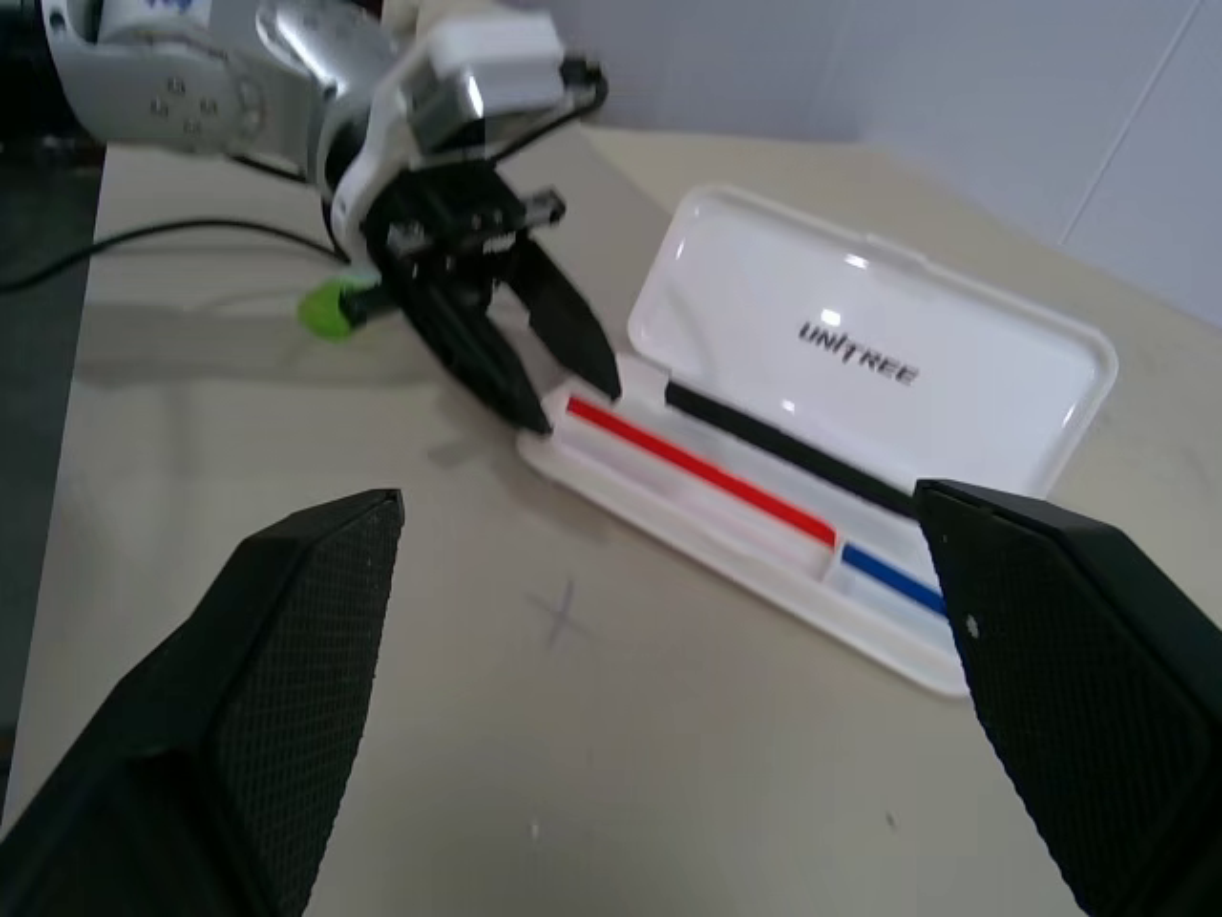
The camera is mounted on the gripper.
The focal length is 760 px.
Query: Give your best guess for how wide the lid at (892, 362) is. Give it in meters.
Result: 0.095 m
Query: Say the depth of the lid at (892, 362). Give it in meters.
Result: 0.339 m
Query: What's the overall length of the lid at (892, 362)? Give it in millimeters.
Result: 202 mm
